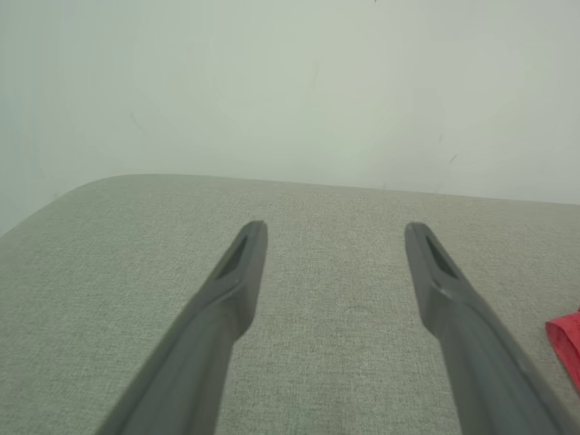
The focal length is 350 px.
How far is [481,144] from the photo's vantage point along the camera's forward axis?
1.979ft

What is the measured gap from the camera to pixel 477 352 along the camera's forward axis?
0.208 feet

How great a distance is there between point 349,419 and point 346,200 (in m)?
0.273

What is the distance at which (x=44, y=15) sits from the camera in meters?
0.579

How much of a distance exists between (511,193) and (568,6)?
0.326 metres

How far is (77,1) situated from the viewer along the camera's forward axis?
565 millimetres

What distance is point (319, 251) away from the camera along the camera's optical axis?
1.055 ft

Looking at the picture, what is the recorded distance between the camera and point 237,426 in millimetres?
192

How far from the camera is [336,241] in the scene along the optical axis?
1.105 ft

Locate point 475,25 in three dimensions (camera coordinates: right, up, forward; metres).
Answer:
(0.295, 0.307, 0.519)

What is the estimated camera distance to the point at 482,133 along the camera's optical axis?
1.951 feet

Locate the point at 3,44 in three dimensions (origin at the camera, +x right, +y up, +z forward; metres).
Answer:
(-0.485, 0.293, 0.606)

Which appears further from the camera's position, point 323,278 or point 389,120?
point 389,120

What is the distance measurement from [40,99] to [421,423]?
76.6cm

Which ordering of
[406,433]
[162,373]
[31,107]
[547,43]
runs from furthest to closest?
1. [31,107]
2. [547,43]
3. [406,433]
4. [162,373]

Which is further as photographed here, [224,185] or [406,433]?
[224,185]

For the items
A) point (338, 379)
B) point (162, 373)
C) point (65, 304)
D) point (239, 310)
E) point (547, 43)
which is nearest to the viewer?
point (162, 373)

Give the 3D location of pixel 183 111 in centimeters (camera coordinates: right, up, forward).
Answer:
(-18.7, 18.8, 62.8)

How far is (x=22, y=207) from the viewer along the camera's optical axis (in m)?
0.757

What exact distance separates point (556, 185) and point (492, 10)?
356 millimetres

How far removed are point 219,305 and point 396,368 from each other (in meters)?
0.181

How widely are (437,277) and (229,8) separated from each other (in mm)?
595

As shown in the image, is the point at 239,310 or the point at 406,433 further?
the point at 406,433
